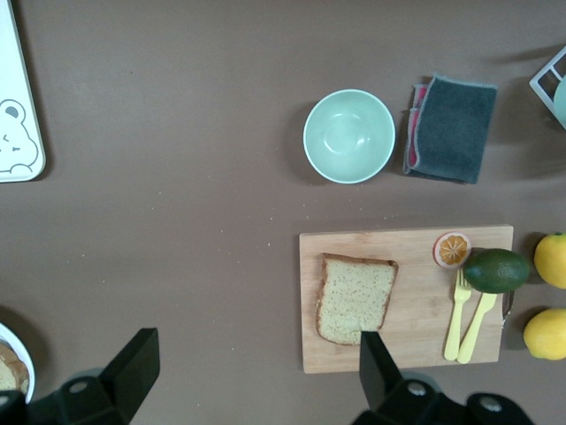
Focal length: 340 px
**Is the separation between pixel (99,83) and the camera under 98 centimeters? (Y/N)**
Y

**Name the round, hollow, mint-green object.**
It is a bowl.

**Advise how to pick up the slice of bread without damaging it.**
Grip gently by the crust edges

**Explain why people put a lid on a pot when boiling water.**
A lid traps heat so the water boils faster.

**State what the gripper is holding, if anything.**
Nothing

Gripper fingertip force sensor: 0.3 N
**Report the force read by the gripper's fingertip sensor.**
The fingertip sensor reads 0.3 N.

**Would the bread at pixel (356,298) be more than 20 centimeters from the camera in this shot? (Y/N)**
Y

